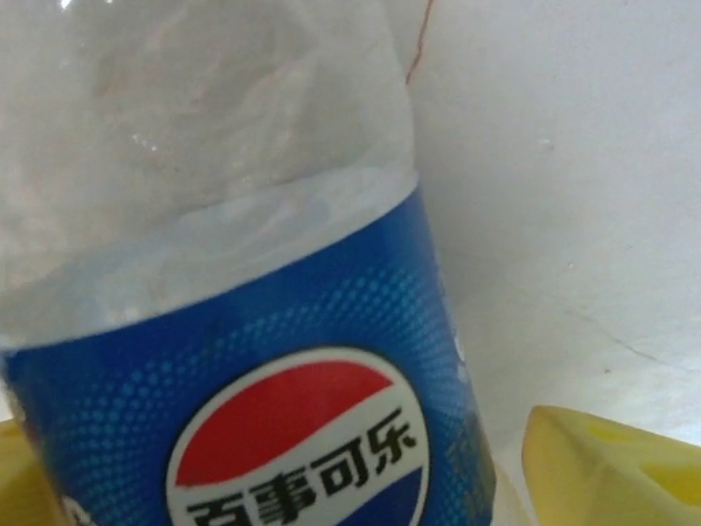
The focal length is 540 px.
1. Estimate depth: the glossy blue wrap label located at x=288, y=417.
Roughly 5.8 cm.
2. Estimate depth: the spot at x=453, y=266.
Roughly 10.1 cm.
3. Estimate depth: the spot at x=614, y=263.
Roughly 10.1 cm.
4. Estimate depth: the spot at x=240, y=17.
Roughly 8.5 cm.
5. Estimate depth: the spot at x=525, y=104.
Roughly 9.0 cm.
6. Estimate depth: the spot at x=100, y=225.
Roughly 9.3 cm.
